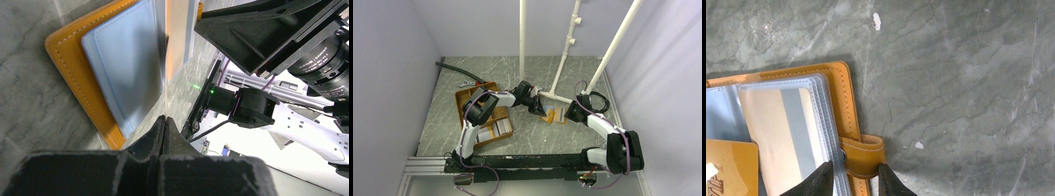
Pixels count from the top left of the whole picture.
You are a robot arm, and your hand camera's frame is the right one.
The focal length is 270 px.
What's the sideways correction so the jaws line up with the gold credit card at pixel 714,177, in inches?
Close to 4in left.
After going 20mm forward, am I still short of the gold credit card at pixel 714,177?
nope
